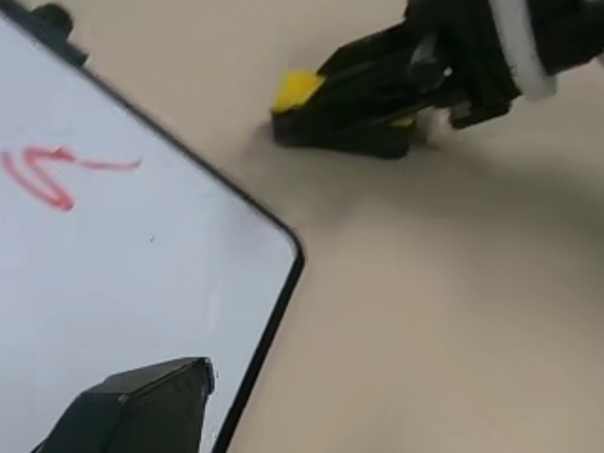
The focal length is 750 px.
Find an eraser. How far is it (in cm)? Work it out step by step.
Location: (294, 91)
Edges: (273, 111), (313, 71)
Size in pixels = √((313 − 273)² + (111 − 71)²) = 57 px
Actual size ≈ 2.9 cm
Distance from the camera = focal length × actual size / size in pixels = 750 × 2.9 / 57 = 38.2 cm
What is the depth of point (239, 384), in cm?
25.1
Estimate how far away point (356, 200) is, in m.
0.338
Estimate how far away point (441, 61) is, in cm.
32.0
